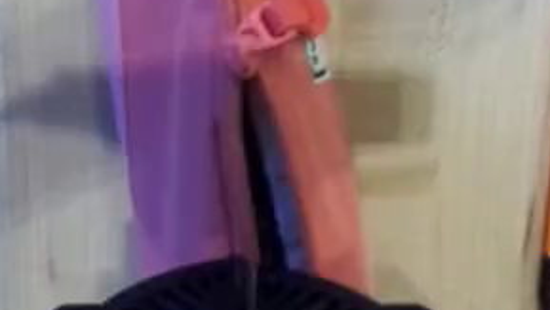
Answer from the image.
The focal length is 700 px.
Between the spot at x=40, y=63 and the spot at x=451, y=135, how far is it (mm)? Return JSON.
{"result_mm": 174}
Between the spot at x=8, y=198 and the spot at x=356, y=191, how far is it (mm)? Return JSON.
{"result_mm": 148}
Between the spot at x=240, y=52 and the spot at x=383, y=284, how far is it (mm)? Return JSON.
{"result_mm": 160}
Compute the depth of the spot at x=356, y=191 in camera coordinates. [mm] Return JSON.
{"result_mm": 305}
